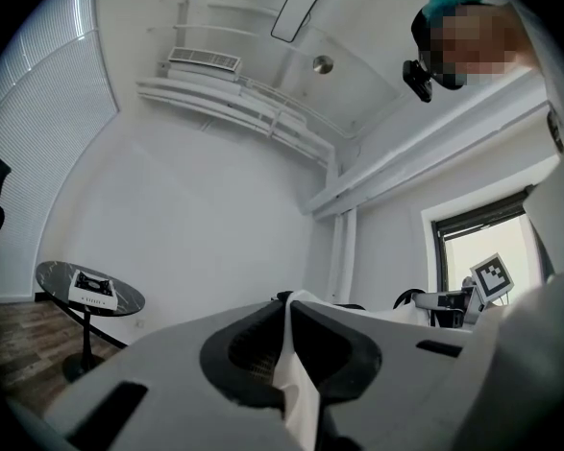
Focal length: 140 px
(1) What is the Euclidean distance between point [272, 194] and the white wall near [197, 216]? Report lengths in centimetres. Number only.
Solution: 90.2
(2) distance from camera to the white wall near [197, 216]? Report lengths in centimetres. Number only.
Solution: 136.7
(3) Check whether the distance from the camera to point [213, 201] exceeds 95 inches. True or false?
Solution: False.
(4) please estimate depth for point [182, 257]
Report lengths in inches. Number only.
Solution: 47.4
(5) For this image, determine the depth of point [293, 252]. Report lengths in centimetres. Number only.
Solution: 166.7
